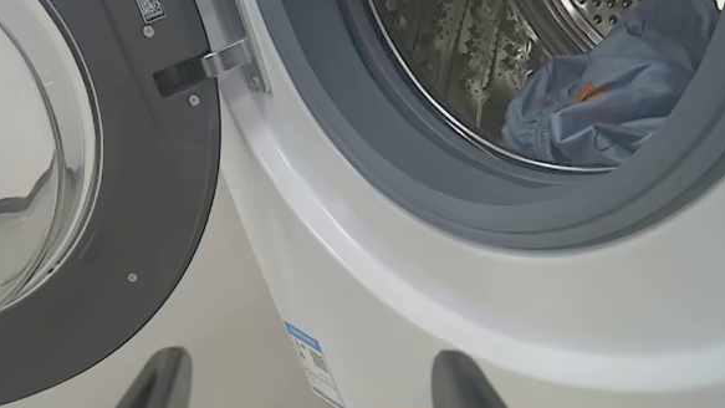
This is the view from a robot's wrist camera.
> The spot at 515,371 is how far from the camera?
39.4 cm
> Could you estimate how far the spot at 654,15 is from the camera?
46.7 cm
> Which one's nearer, the door at pixel 156,194 or the spot at 588,152?
the spot at 588,152
> Depth order question: does the spot at 654,10 come after the spot at 495,358 going away from the camera? (yes/no)
yes
> Find the distance between the spot at 332,74 and the camera.
46.7 cm
